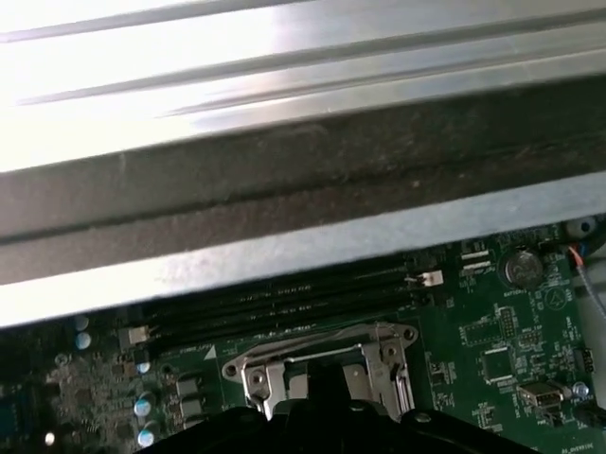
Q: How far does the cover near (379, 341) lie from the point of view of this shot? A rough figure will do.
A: 19 centimeters
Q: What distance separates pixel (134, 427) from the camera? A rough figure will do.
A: 19 centimeters
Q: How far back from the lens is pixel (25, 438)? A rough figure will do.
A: 18 centimeters
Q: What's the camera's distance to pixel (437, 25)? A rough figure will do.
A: 22 centimeters
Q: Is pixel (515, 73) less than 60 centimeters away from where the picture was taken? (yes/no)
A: yes
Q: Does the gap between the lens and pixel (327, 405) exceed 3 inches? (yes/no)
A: yes
